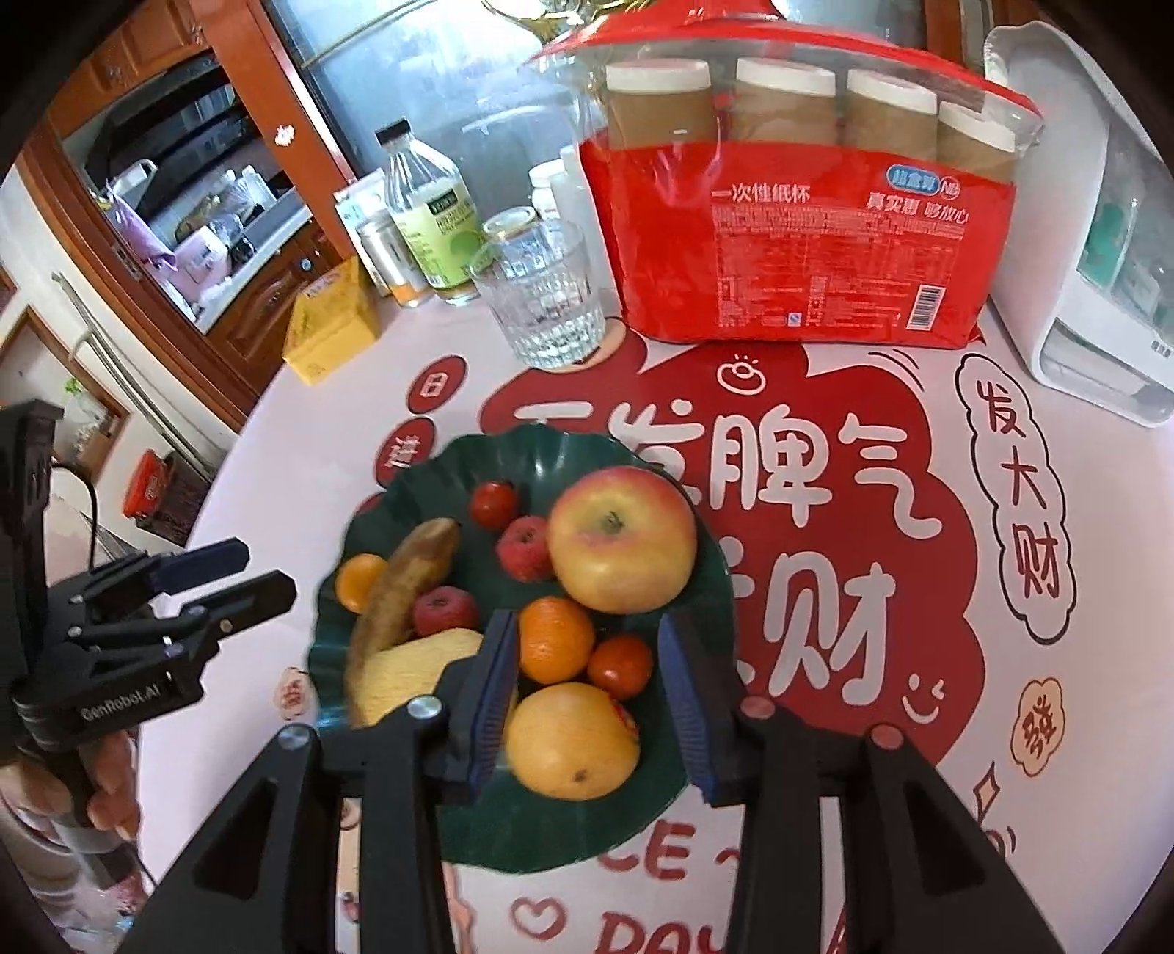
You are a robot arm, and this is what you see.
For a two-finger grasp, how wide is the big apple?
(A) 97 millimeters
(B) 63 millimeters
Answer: (B) 63 millimeters
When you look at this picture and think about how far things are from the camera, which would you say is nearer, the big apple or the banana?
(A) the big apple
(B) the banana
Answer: (A) the big apple
